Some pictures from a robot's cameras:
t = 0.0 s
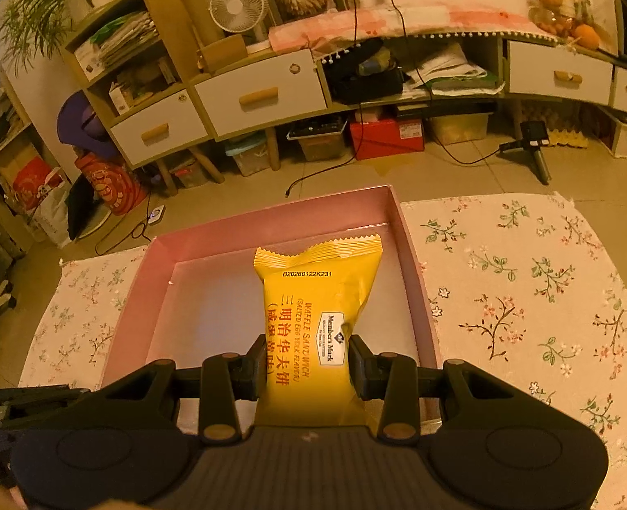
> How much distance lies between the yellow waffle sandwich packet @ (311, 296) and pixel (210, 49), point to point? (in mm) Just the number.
892
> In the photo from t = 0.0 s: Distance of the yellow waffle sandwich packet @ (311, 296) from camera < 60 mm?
No.
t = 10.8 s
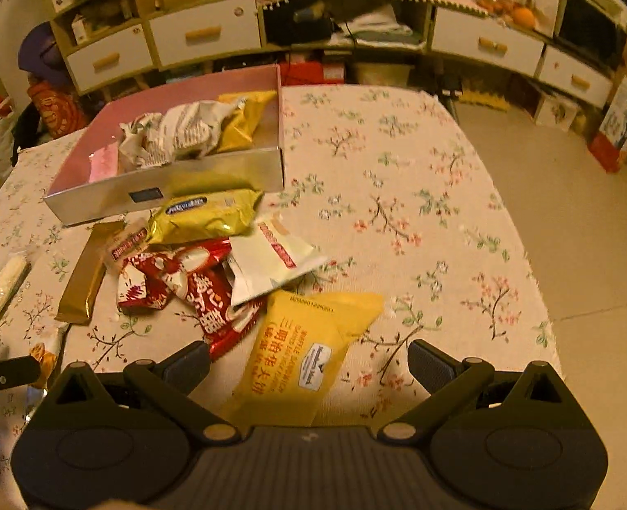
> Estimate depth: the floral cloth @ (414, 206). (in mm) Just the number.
251
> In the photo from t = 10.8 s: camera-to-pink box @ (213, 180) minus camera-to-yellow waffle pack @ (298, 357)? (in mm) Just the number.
103
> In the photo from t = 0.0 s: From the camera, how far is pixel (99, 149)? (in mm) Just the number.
960
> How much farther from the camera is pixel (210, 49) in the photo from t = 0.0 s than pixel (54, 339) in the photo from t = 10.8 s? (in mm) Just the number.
536
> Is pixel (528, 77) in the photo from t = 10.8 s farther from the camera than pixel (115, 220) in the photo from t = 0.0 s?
No.
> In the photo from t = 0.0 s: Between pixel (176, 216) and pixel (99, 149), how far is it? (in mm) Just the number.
472
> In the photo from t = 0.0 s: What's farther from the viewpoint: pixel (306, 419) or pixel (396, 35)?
pixel (396, 35)
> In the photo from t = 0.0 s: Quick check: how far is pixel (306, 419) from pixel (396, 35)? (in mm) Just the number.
878
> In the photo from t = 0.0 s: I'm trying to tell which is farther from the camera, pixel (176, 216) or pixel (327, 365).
pixel (176, 216)
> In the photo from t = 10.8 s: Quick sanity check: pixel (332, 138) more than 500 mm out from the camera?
No.
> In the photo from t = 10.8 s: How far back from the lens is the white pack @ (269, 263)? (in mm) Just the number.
190
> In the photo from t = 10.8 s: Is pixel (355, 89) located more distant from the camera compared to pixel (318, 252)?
Yes.
